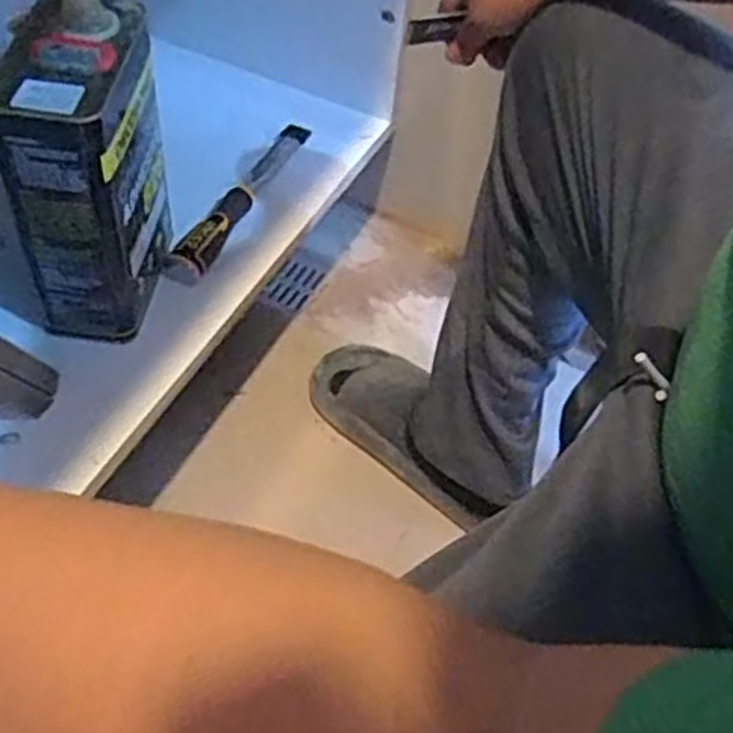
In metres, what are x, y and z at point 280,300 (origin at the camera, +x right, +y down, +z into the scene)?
(-0.108, -0.083, 1.088)

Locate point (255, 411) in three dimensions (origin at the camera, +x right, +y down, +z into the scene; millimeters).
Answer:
(-129, 52, 991)

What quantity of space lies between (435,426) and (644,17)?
1.399 feet

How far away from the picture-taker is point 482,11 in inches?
25.30

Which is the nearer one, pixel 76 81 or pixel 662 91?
pixel 662 91

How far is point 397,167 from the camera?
1178mm

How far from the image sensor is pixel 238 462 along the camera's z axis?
0.940 meters

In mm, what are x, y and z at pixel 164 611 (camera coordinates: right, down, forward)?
(-52, 63, 221)

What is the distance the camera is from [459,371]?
0.816 metres

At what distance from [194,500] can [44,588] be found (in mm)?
689

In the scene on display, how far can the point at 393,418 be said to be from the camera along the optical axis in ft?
2.946

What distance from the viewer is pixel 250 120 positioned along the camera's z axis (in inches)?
43.67

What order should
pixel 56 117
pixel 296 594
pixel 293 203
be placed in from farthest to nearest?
pixel 293 203 → pixel 56 117 → pixel 296 594

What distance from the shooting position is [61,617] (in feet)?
0.720

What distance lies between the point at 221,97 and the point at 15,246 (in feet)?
1.087

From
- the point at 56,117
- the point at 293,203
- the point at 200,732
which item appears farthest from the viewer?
the point at 293,203

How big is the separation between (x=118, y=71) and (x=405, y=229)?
57.9 centimetres

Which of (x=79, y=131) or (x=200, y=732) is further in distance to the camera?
(x=79, y=131)

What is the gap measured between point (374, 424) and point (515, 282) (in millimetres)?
255

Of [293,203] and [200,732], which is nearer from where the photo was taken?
[200,732]

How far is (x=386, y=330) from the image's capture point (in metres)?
1.065

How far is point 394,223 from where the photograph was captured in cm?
120.7

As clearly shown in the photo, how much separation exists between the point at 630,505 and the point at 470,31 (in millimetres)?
438
